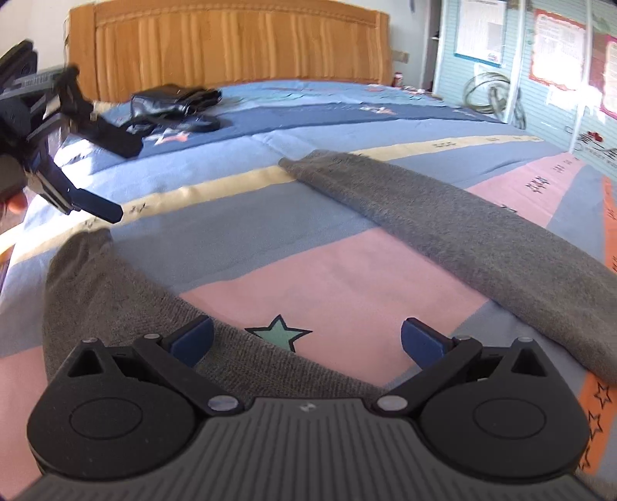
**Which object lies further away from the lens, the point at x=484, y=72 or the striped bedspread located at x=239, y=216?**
The point at x=484, y=72

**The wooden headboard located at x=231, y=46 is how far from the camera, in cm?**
103.4 centimeters

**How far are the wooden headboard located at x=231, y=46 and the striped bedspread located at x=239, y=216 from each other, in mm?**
1189 millimeters

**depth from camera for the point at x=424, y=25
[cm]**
180.5 centimeters

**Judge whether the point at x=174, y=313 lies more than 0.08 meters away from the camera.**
Yes

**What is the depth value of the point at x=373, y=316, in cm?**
18.7 centimeters

